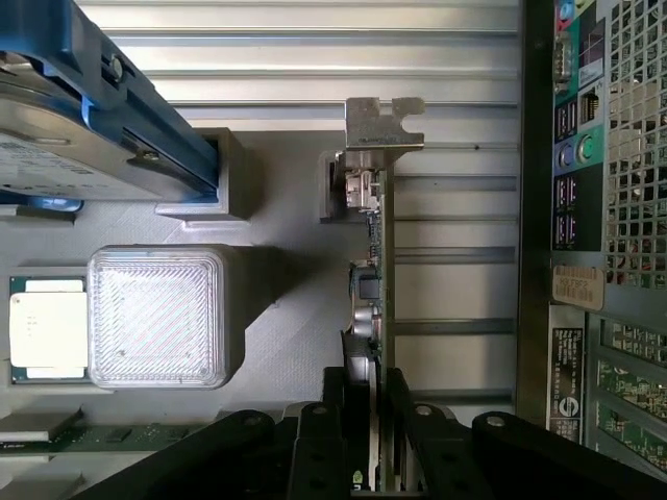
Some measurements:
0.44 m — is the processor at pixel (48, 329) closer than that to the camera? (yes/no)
yes
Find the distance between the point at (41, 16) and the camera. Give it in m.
0.068
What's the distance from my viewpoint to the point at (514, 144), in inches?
8.8
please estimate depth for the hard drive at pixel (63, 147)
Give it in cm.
11.5
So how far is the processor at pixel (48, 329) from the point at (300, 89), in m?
0.179
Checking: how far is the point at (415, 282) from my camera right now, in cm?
22.5
